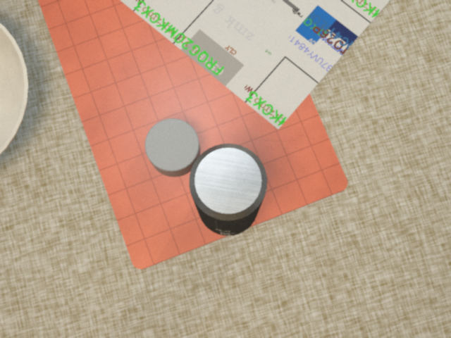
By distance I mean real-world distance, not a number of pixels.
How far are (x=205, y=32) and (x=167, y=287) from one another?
0.24 meters

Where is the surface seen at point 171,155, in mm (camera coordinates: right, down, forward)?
(-46, -12, 528)

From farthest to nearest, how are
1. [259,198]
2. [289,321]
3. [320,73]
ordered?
[320,73], [289,321], [259,198]

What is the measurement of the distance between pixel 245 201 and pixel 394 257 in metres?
0.19

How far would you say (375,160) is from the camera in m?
0.56

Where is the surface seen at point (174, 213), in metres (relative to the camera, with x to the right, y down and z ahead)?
(-0.045, 0.039, 0.548)

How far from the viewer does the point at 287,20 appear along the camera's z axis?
22.88 inches

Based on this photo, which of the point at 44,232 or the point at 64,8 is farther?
the point at 64,8

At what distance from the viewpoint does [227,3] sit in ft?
1.92

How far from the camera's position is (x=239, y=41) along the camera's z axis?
57.7 cm

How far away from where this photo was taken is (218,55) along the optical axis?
0.57m

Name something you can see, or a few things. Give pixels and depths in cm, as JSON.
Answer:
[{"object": "cylinder", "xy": [173, 147], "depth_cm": 52.9}]

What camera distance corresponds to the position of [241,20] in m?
0.58

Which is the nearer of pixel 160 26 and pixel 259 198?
pixel 259 198

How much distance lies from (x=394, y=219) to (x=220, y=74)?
204 millimetres

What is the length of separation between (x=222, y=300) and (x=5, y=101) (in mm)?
263

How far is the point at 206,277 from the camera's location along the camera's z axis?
0.54 metres

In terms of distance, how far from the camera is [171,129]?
0.53m
